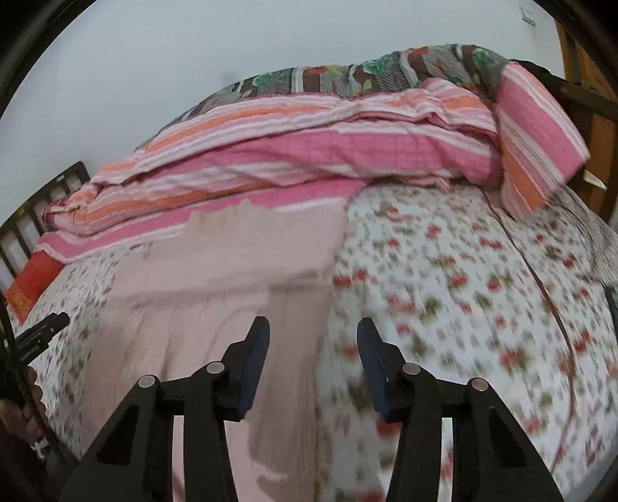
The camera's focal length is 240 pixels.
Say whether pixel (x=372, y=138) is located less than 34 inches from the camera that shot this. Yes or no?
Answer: Yes.
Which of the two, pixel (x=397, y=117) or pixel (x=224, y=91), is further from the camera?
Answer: pixel (x=224, y=91)
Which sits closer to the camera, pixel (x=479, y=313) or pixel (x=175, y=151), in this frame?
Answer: pixel (x=479, y=313)
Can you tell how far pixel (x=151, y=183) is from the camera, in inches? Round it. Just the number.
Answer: 18
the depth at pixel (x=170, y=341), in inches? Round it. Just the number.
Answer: 9
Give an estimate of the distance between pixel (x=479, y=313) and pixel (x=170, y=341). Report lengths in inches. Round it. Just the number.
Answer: 13
